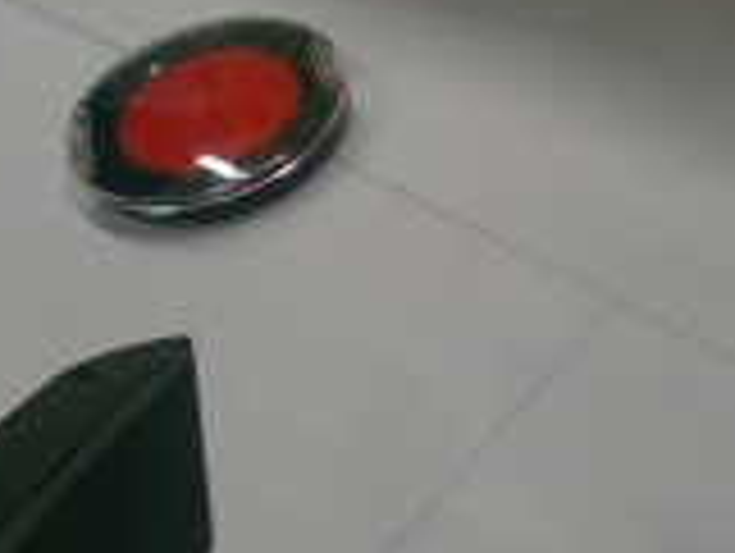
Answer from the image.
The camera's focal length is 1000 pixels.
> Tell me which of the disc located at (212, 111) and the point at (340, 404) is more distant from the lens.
The disc located at (212, 111)
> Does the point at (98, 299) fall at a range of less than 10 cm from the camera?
No
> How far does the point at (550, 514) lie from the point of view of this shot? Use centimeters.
Approx. 15.1 cm
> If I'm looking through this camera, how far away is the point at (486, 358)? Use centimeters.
Approx. 17.4 cm
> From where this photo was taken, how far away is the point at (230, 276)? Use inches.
Approx. 8.0 in
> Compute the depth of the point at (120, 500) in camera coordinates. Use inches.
Approx. 3.1 in
